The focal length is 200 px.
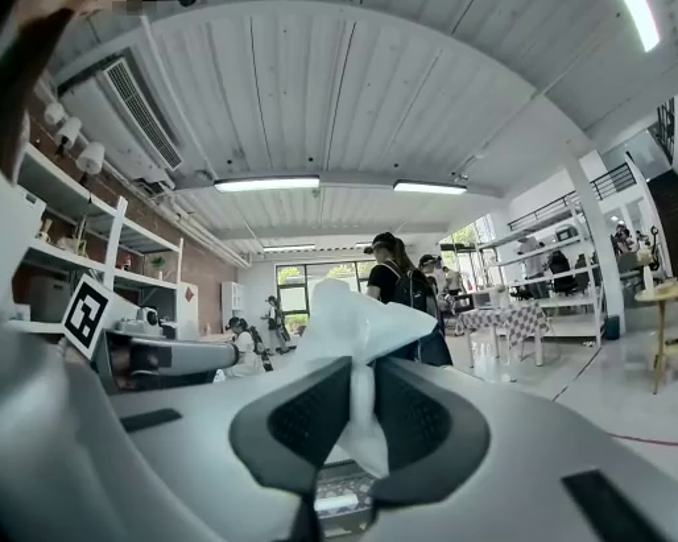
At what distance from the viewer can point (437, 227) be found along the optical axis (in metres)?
4.48

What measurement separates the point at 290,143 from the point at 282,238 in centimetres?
244.6

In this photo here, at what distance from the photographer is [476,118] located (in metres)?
1.56

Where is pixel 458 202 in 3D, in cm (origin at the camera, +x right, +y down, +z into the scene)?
(241.5, -141.0, 348.6)

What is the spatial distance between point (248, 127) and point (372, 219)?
9.980 feet

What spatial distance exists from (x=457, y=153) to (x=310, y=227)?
317.8 cm

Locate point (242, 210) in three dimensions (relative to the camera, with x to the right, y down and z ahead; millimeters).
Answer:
(-1780, -1076, 3432)

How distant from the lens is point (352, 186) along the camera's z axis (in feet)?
8.59

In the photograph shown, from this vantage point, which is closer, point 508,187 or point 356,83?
point 356,83

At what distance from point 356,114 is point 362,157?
687 millimetres

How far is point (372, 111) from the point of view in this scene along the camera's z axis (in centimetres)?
165.7

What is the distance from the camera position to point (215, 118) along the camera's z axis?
1.56 meters

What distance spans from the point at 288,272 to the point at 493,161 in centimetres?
471.0

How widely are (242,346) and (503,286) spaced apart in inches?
142.25

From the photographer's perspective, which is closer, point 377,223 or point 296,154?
point 296,154

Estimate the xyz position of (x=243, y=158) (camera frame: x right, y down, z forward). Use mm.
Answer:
(-1225, -1365, 2207)

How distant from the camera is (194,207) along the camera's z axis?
3.10m

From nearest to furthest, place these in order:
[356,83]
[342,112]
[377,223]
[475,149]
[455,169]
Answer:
1. [356,83]
2. [342,112]
3. [475,149]
4. [455,169]
5. [377,223]

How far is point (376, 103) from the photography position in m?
1.56

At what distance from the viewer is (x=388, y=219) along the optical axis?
4239mm

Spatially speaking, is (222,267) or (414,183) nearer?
(414,183)

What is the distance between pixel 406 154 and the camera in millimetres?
2292

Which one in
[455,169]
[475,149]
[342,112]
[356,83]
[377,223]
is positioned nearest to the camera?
[356,83]
